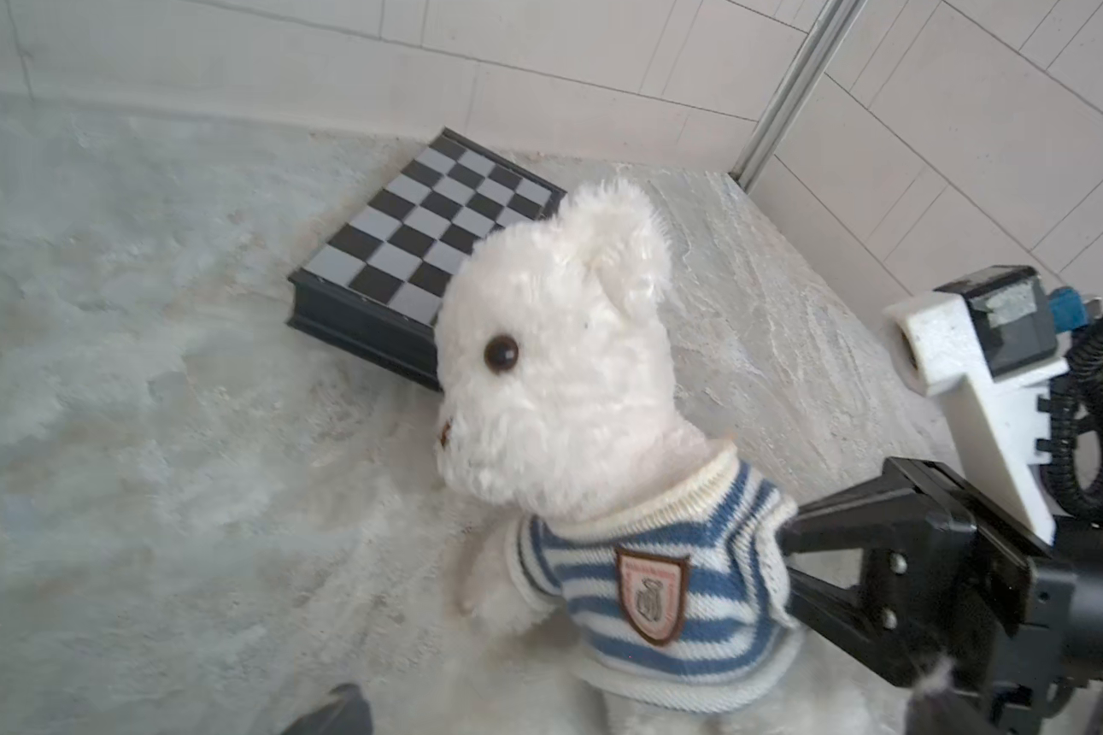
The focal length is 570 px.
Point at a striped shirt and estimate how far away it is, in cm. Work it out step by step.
Position in the image: (666, 591)
Opposite edges: (640, 506), (717, 712)
Size in pixels = sqrt((717 - 640)**2 + (712 - 506)**2) = 220 px
Physical size ~ 8.5 cm
Distance from the camera = focal length * physical size / size in pixels = 570 * 8.5 / 220 = 22.0 cm
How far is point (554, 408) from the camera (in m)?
0.235
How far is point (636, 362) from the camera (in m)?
0.245
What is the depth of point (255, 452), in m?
0.314
